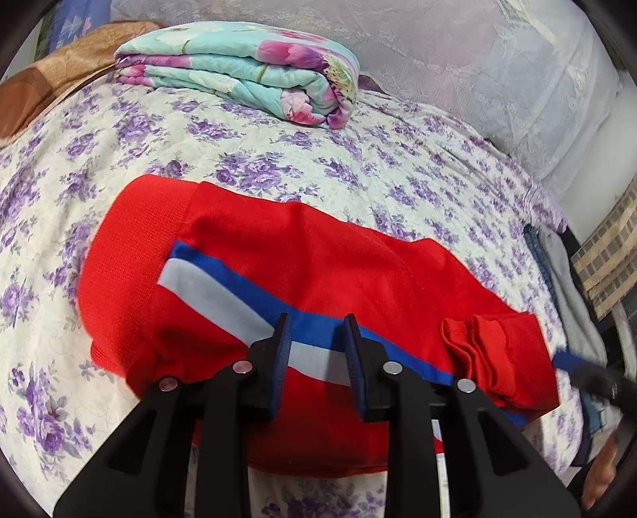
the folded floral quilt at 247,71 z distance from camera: 259mm
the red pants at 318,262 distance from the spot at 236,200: 58mm
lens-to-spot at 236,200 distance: 115mm
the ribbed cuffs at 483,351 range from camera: 164mm
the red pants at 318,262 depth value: 142mm
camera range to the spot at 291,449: 80mm
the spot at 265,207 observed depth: 127mm
